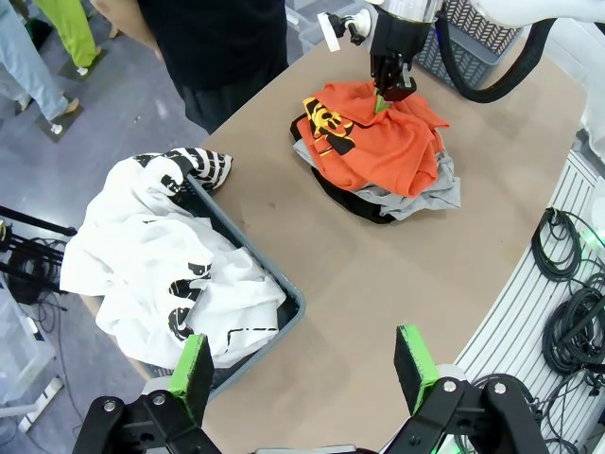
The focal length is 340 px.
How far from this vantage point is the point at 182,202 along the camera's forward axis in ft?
1.766

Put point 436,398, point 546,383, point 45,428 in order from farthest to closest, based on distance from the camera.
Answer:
point 45,428, point 546,383, point 436,398

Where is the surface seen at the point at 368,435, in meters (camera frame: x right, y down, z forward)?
(0.107, 0.332, 0.470)

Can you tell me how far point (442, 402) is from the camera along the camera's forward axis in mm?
88

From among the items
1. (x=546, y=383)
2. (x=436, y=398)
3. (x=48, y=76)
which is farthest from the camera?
(x=48, y=76)

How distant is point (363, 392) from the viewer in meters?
0.491

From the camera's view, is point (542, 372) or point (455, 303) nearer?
point (455, 303)

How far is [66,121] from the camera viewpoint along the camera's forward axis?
1.719 metres

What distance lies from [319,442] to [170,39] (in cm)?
82.4

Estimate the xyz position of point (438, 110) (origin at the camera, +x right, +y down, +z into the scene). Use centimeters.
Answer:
(27.7, -23.8, 62.7)

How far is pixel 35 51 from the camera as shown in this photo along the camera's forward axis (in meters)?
1.212

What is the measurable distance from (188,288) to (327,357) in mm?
247

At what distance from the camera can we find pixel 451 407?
0.280ft

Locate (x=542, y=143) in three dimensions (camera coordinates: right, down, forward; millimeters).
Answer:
(529, -185, 604)

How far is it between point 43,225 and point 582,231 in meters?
1.934

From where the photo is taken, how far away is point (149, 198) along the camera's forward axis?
0.465m

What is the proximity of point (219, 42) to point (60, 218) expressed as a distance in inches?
58.38

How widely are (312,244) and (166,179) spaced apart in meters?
0.252

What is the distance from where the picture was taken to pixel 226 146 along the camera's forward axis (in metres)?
0.616

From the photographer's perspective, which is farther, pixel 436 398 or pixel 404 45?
pixel 404 45

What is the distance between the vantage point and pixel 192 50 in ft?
2.147

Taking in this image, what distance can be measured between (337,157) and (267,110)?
20.9cm

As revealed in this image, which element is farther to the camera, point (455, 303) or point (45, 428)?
point (45, 428)
